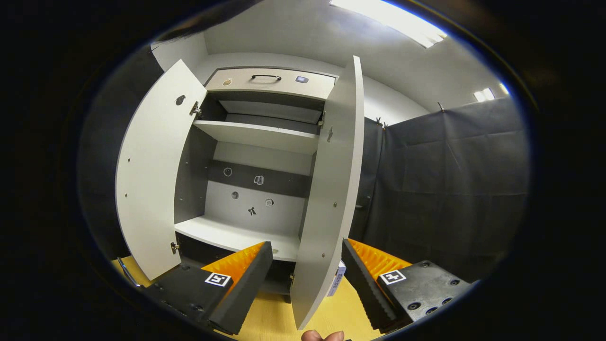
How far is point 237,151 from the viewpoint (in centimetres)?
68.8

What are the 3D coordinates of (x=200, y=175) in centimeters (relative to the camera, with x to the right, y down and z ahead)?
(-47.1, 0.6, 57.0)

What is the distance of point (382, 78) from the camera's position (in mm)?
2250

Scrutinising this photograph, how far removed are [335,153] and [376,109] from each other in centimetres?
257.9

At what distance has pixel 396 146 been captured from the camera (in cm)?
107.3

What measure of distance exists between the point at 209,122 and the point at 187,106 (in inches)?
4.60

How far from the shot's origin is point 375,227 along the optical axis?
41.03 inches

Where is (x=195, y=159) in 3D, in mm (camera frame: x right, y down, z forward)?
(-450, -71, 511)

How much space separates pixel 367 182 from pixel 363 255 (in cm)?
117.7

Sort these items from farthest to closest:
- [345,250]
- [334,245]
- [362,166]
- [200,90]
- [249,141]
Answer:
[362,166]
[249,141]
[200,90]
[334,245]
[345,250]

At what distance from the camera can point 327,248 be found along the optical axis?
0.675 feet

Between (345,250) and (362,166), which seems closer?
(345,250)

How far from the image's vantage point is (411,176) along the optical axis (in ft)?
2.846

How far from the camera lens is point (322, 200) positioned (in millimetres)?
300

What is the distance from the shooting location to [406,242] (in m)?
0.732

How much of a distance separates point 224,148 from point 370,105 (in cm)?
245.8

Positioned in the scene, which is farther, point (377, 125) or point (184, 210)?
point (377, 125)

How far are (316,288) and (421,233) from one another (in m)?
0.863

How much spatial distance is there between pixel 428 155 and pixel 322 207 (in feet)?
3.138

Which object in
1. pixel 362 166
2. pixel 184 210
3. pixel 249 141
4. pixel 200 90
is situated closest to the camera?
pixel 200 90

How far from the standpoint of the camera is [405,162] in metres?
0.952

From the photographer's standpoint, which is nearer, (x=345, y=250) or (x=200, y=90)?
(x=345, y=250)

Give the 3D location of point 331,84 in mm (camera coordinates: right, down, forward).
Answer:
(108, -400, 492)
